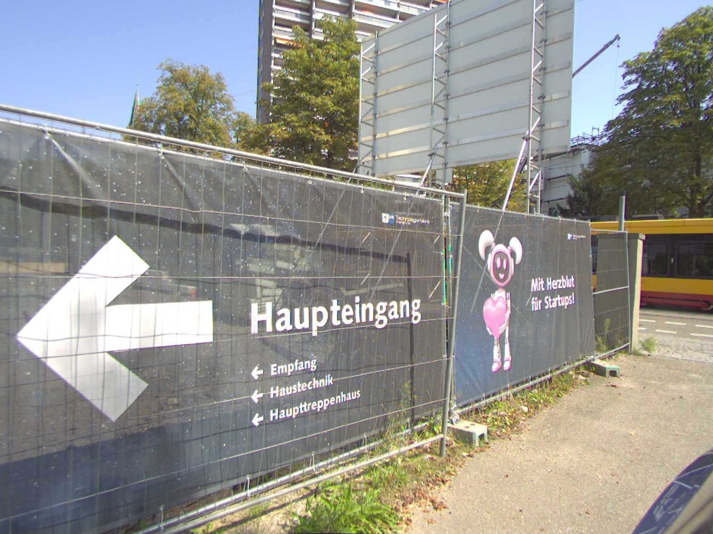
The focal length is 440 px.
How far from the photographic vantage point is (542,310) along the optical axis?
513 centimetres

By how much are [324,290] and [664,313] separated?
52.1 feet

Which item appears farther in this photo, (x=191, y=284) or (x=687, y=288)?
(x=687, y=288)

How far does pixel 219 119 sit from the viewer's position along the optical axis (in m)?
2.27

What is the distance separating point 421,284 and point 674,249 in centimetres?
1742

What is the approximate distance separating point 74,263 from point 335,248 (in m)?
1.53

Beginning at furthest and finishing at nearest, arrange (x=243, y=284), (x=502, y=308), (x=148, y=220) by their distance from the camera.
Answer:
(x=502, y=308), (x=243, y=284), (x=148, y=220)

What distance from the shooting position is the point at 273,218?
8.54ft

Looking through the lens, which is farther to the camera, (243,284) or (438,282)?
(438,282)

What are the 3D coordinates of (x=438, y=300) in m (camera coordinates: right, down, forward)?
(0.67, 0.27, 3.72)

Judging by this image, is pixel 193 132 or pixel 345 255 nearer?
pixel 193 132

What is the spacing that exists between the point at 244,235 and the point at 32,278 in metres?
1.03

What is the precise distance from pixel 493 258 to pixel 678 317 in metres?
13.2

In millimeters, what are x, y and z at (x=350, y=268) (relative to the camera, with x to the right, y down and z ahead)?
(-46, 11, 3045)

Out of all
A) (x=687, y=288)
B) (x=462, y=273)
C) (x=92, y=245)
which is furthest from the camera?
(x=687, y=288)

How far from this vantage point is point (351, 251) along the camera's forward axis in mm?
3059

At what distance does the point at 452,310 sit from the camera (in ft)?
12.9

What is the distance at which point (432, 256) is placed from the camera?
3691 mm

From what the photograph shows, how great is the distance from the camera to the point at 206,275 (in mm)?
2250

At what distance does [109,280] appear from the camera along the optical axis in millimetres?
1978

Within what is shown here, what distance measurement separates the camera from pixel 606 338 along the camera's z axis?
306 inches

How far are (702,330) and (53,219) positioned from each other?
14.6 metres

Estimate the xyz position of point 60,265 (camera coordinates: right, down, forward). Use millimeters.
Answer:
(-1261, -6, 1814)
